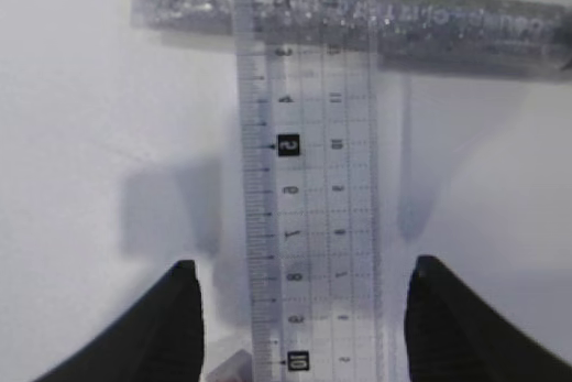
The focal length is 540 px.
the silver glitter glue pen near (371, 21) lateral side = Right.
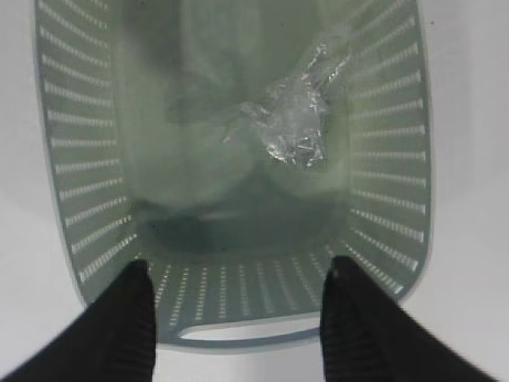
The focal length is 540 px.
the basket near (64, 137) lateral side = Left.
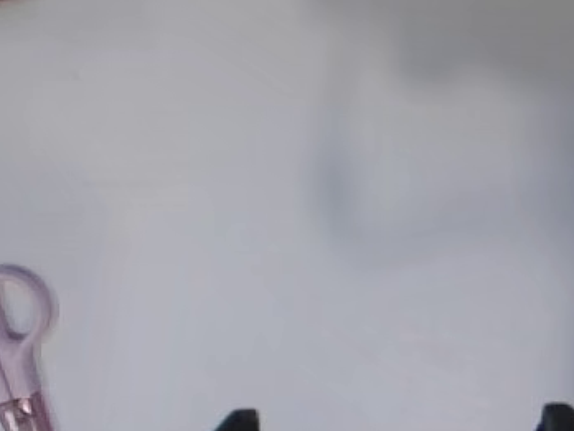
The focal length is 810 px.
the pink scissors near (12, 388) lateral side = Left.
